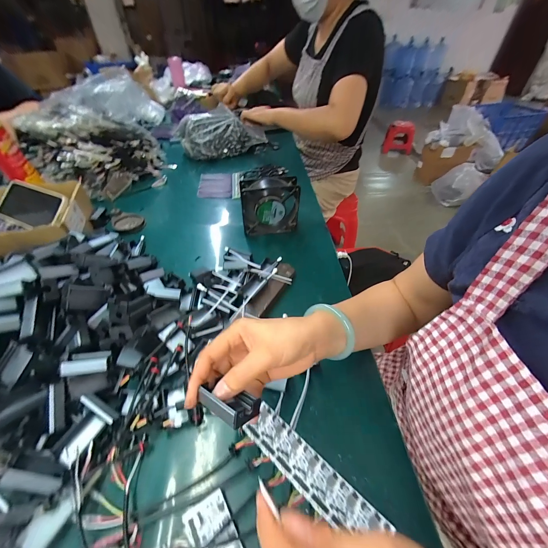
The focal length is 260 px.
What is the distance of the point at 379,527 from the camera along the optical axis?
0.823ft

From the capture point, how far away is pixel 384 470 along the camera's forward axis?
28.7 cm

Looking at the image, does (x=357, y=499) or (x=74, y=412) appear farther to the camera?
(x=74, y=412)

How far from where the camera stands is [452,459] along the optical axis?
0.707ft

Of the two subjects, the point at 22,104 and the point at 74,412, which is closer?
the point at 74,412

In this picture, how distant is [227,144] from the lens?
931 millimetres

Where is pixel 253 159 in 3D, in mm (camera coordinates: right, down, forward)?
(-79, -429, 973)

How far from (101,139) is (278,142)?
0.59m

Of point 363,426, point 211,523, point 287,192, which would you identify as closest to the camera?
point 211,523

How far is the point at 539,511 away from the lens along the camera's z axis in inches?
6.25

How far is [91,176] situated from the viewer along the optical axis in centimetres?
68.1

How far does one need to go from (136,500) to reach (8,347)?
0.22 m

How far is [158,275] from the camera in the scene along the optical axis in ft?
1.52

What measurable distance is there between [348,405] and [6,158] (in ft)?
2.67

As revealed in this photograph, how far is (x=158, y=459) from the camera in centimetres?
30.2

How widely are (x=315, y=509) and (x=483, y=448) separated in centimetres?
17.3

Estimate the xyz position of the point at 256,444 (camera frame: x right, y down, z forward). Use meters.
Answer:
(-0.021, 0.200, 0.304)

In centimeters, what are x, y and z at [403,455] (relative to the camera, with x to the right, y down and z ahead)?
(14.8, 20.7, 29.7)

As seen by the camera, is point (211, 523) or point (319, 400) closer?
point (211, 523)

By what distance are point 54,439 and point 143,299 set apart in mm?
180

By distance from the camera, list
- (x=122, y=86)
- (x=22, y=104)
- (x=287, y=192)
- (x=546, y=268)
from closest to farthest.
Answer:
(x=546, y=268), (x=287, y=192), (x=122, y=86), (x=22, y=104)

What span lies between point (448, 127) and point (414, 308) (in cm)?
232.8

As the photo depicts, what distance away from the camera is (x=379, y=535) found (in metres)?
0.15
